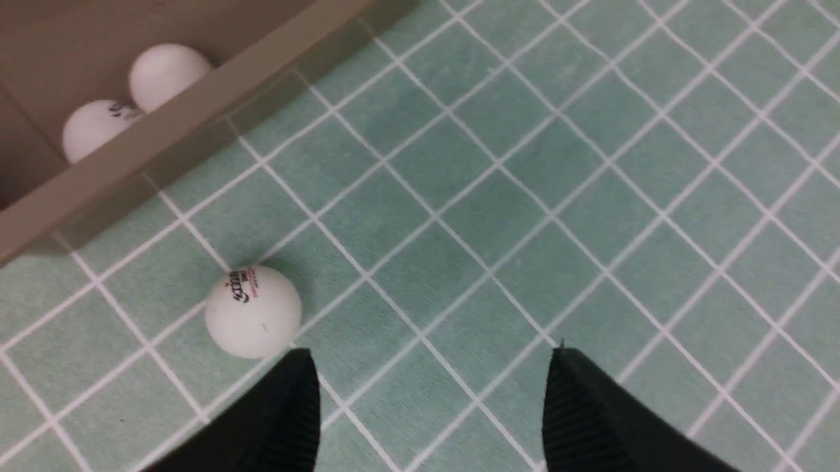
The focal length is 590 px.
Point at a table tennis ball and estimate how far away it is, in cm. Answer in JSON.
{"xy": [252, 309], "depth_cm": 23.4}
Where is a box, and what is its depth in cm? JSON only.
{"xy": [74, 41], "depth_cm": 30.2}
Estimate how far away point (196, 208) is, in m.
0.28
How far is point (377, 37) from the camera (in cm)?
32.1
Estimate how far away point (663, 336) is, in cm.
28.9
